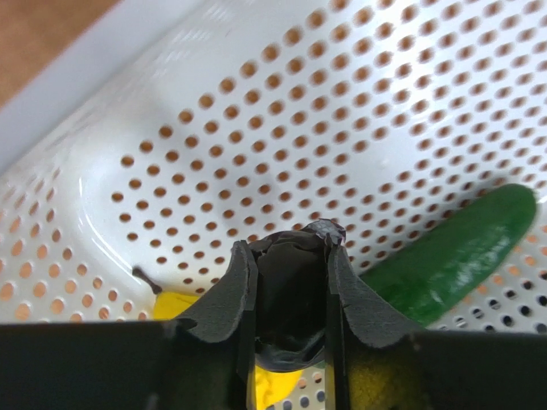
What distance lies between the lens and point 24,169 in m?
0.103

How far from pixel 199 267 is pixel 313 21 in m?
0.141

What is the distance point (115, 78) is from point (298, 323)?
0.087 meters

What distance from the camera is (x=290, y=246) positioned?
0.423 feet

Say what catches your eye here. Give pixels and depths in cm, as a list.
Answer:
- dark purple fruit [294,286]: 12.2 cm

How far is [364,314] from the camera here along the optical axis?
80 mm

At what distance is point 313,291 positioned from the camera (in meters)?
0.123

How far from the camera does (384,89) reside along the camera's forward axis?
0.176m

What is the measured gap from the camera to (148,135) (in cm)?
17.2

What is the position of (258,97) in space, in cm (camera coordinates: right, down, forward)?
(-0.7, -4.9, 17.0)

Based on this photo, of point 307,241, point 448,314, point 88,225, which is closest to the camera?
point 307,241

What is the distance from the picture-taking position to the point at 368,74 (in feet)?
0.560

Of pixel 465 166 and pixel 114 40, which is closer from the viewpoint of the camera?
pixel 114 40

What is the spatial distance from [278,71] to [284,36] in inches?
0.58

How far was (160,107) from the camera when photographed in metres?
0.165

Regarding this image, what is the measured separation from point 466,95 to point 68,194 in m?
0.195

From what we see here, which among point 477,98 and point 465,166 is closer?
point 477,98

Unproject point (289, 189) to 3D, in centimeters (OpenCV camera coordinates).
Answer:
(0.9, -0.8, 19.9)
